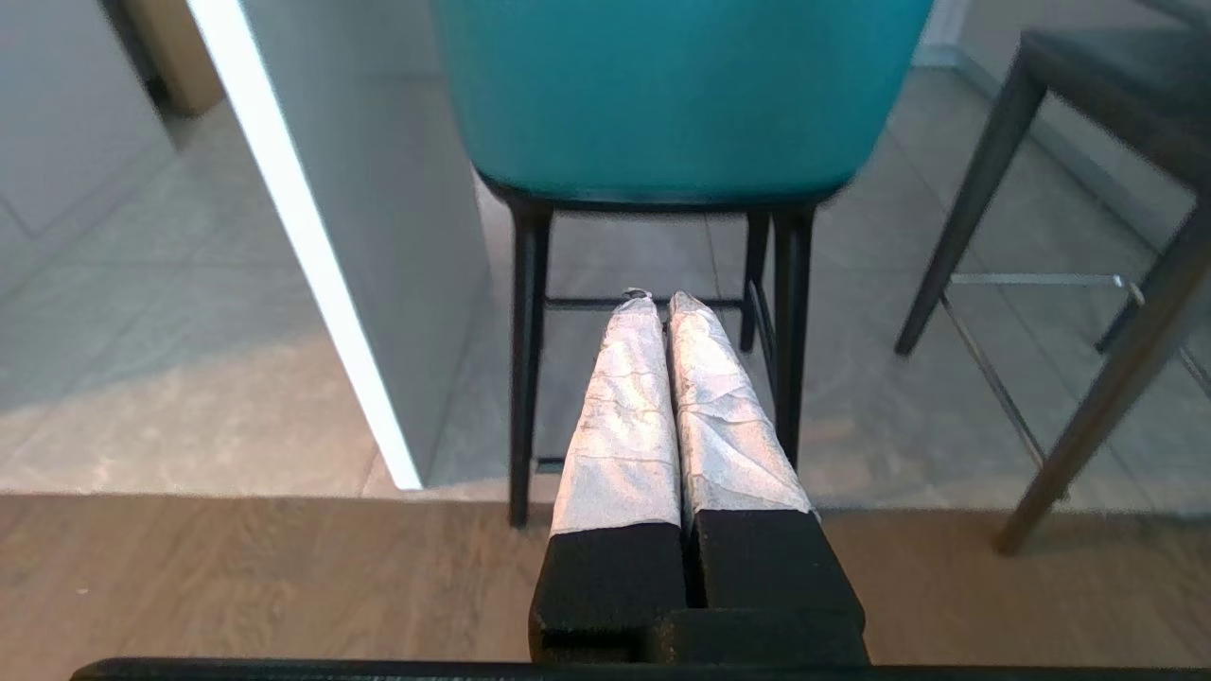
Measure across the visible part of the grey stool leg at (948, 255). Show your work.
Real size: about 51.2 cm
Endpoints: (903, 355), (1031, 74)
Size in the image = sqrt((1031 - 903)^2 + (355 - 74)^2) = 309 px
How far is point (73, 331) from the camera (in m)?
1.246
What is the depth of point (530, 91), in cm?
45.8
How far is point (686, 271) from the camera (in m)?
1.370
